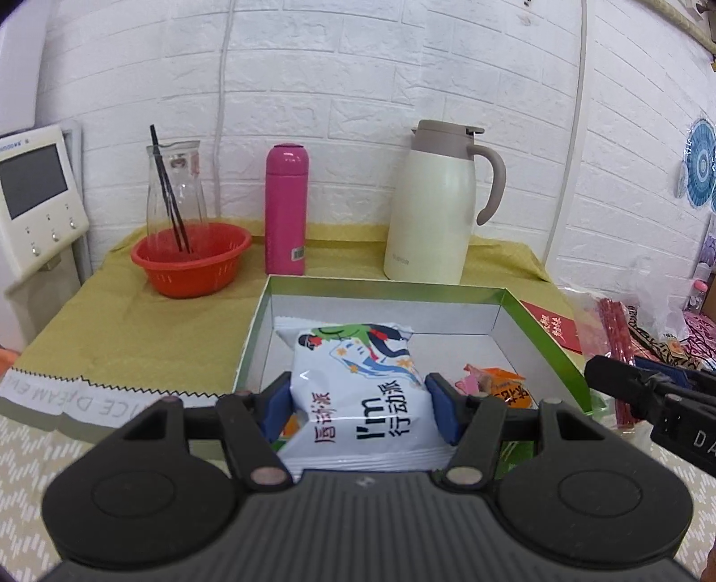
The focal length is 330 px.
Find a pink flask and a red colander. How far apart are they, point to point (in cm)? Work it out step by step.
Pink flask: at (287, 211), depth ≈ 46.2 cm
Red colander: at (193, 265), depth ≈ 37.0 cm
Gap across the image ≈ 13.1 cm
Depth gap = 46.2 - 37.0 = 9.2 cm
Total distance = √(gap across the image² + depth gap²) = √(13.1² + 9.2²) = 16.0 cm
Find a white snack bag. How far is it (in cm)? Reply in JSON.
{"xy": [358, 381], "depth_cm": 13.4}
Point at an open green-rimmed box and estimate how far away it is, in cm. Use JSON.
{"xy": [546, 340], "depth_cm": 30.3}
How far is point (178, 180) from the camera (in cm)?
37.2
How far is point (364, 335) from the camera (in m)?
0.17
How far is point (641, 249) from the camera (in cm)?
72.0
